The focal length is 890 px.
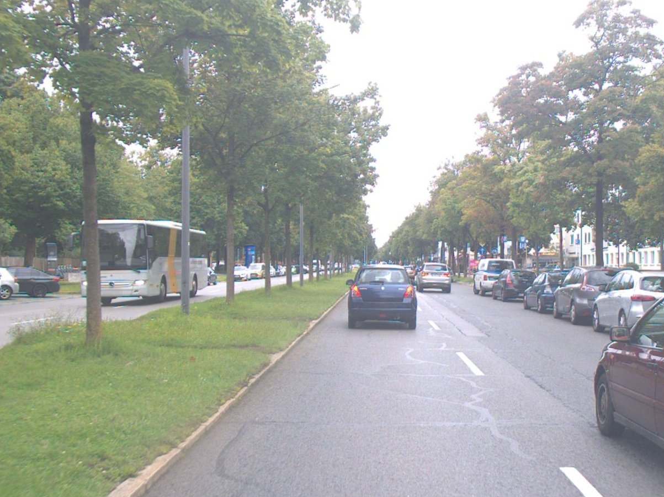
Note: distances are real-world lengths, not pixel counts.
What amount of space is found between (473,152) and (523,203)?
12.7 metres

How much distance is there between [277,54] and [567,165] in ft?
74.2

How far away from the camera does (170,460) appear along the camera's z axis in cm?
667

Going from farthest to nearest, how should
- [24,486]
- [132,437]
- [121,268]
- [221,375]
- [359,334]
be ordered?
[121,268] → [359,334] → [221,375] → [132,437] → [24,486]

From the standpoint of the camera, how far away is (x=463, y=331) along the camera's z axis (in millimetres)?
20718

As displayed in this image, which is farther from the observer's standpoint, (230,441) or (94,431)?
(230,441)

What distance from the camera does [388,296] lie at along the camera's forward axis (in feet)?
67.5

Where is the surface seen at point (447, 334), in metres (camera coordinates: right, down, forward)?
(2.58, 1.83, 19.71)

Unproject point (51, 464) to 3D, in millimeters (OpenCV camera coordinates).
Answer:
(-1884, 1384, 6126)

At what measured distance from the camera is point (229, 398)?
9544 mm

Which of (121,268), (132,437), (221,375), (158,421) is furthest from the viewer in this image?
(121,268)

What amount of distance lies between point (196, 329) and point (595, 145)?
18791 mm

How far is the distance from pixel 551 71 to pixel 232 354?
2255 centimetres

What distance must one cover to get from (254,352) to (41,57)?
4967mm

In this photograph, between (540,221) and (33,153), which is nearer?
(540,221)

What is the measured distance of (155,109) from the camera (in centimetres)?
1111

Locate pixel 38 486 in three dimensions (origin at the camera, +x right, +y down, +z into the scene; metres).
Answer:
(-1.73, 1.34, 5.38)

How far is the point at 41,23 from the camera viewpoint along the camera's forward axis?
37.6 ft

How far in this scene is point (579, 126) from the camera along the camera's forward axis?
3446 cm

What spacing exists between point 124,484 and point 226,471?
3.20ft

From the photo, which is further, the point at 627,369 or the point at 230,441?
the point at 230,441

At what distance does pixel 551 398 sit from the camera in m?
10.3

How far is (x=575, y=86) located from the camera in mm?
32257
